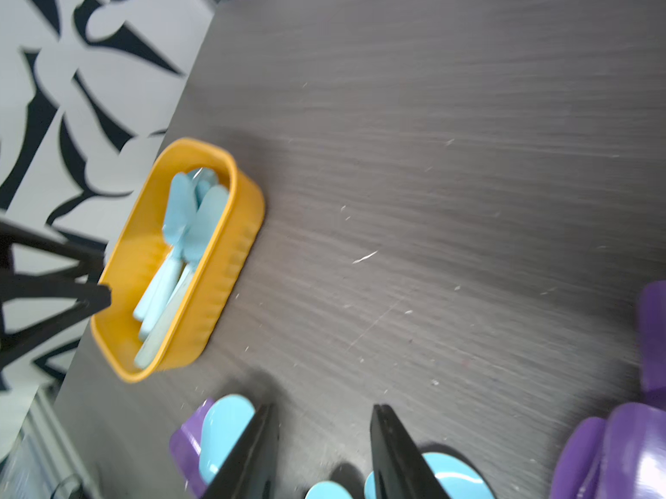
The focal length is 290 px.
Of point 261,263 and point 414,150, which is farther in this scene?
point 261,263

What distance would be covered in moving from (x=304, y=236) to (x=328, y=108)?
0.148 metres

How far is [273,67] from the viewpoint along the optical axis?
0.410 meters

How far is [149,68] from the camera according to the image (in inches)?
19.83

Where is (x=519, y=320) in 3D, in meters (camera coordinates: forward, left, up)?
(0.207, -0.133, -0.047)

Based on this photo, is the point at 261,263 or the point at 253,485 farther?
the point at 261,263

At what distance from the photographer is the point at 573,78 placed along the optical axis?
0.758ft

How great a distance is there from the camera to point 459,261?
234 mm

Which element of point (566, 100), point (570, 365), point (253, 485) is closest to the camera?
point (253, 485)

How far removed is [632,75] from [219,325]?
0.421 meters

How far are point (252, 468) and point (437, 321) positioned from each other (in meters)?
0.195

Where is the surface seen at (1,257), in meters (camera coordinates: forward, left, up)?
(0.223, 0.262, -0.006)

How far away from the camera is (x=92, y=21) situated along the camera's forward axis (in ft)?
1.423

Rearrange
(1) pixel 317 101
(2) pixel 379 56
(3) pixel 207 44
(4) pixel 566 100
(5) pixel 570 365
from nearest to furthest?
(5) pixel 570 365 → (4) pixel 566 100 → (2) pixel 379 56 → (1) pixel 317 101 → (3) pixel 207 44

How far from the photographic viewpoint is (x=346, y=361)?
256 mm

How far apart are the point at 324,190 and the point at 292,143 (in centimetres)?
8.5

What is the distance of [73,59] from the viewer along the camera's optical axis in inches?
16.82

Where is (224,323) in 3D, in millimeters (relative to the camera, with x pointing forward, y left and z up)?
(333, 127, -80)

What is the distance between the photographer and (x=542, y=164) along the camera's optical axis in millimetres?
226

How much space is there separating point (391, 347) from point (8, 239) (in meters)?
0.316

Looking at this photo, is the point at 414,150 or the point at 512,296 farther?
the point at 414,150

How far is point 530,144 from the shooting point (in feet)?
0.764

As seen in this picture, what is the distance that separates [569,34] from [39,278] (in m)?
0.433
